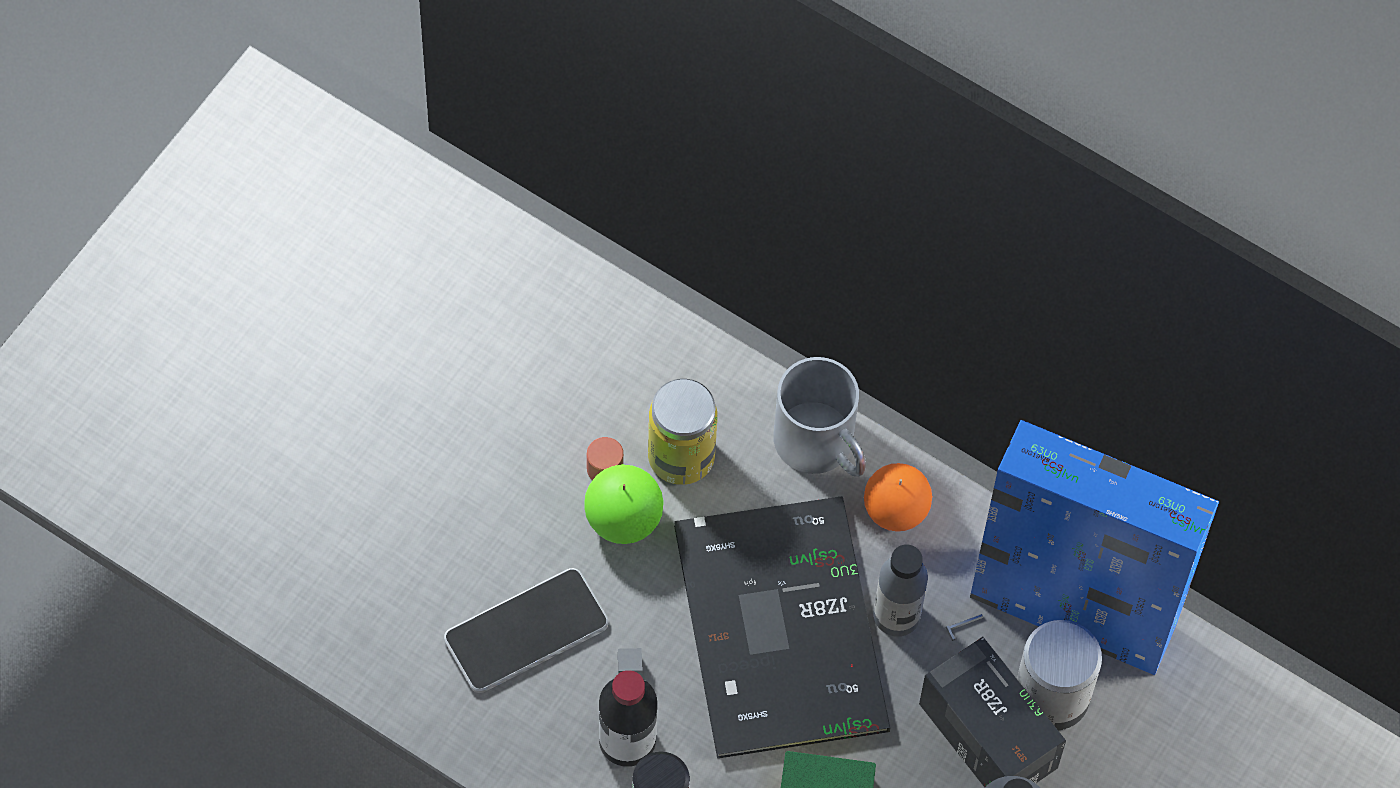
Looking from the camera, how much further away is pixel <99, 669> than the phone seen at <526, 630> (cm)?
Around 66 cm deeper.

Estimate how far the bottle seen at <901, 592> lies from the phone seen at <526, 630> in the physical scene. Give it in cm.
About 37 cm apart.

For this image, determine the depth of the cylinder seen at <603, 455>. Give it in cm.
It's about 397 cm away.

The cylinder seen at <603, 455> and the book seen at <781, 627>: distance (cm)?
Roughly 25 cm in a straight line.

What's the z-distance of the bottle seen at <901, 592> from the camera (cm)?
Its depth is about 385 cm.

